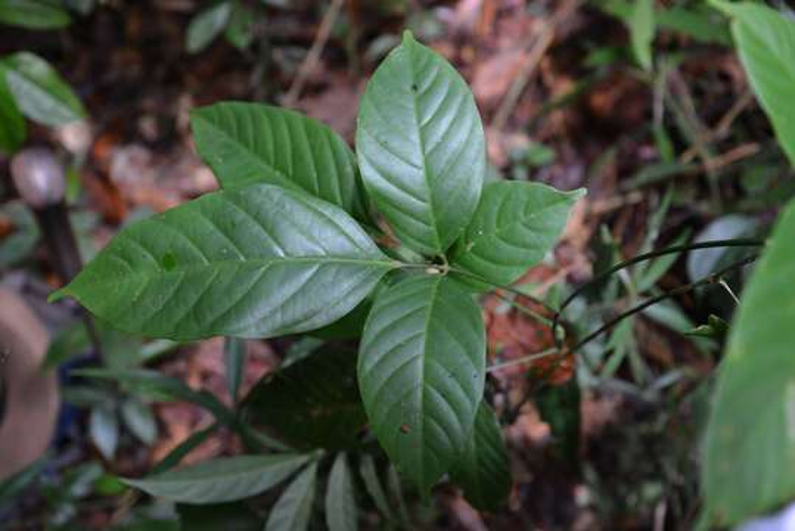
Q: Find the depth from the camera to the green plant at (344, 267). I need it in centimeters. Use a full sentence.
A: The z-distance from the camera to the green plant at (344, 267) is 49.3 centimeters.
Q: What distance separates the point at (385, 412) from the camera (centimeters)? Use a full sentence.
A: From where the picture was taken, the point at (385, 412) is about 48.6 centimeters away.
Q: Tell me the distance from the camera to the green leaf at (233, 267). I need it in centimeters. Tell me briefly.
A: The green leaf at (233, 267) sits 48.7 centimeters from the camera.
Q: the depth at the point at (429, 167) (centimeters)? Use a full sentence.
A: The point at (429, 167) has a depth from the camera of 51.5 centimeters.
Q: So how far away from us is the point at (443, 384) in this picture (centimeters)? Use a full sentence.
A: Relative to the camera, the point at (443, 384) sits at a depth of 48.4 centimeters.
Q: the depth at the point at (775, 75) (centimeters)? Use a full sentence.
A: The point at (775, 75) lies at roughly 42.5 centimeters from the camera.
